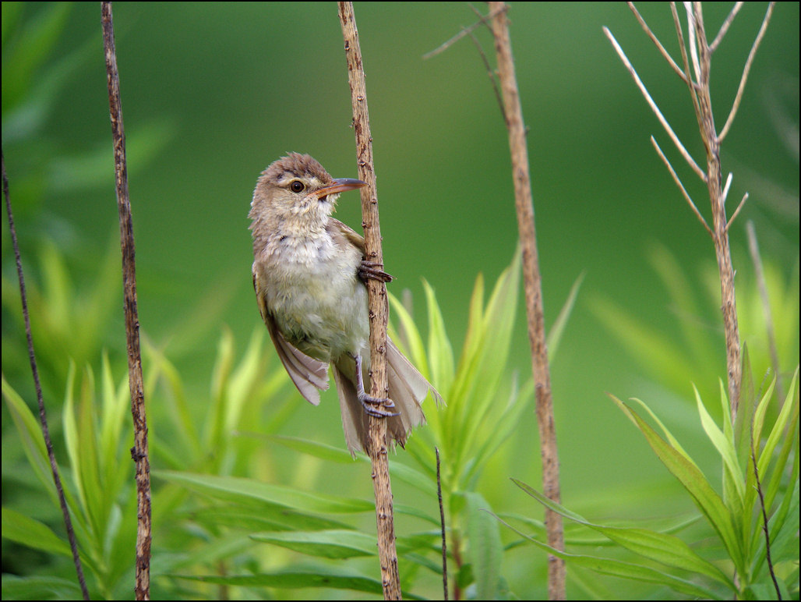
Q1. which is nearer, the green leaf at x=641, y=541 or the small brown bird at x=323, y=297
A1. The green leaf

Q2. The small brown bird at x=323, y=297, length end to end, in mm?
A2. Approx. 191 millimetres

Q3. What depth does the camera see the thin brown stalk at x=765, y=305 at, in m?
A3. Approx. 0.640 metres

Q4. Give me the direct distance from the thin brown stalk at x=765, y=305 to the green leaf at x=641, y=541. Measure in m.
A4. Approx. 0.154 metres

